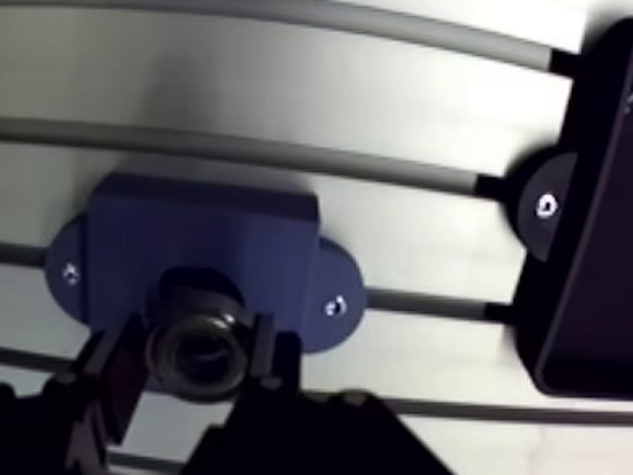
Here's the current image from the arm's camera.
Operator: Which is the more distant of pixel column 74, row 435 and pixel column 110, row 413? Answer in a sentence.
Robot: Pixel column 110, row 413 lies farther out.
Operator: Pixel column 313, row 247 or pixel column 390, row 266, which one's closer? Tell me briefly.
Robot: Should be pixel column 313, row 247.
Operator: Report the depth value at pixel column 258, row 5. Tell me briefly.
Robot: Roughly 7.7 inches from the viewpoint.
Operator: Need to know the nearer one: pixel column 614, row 21 or pixel column 403, row 346. Answer in a sentence.
Robot: That would be pixel column 614, row 21.
Operator: I need the actual distance from pixel column 403, row 346 to pixel column 74, row 435, not the on-screen one. Tell me briefly.
Robot: About 6.1 inches, straight-line.
Operator: Let me check the distance from pixel column 110, row 413 to pixel column 614, row 21. Answer in a sentence.
Robot: I get 8.0 inches.
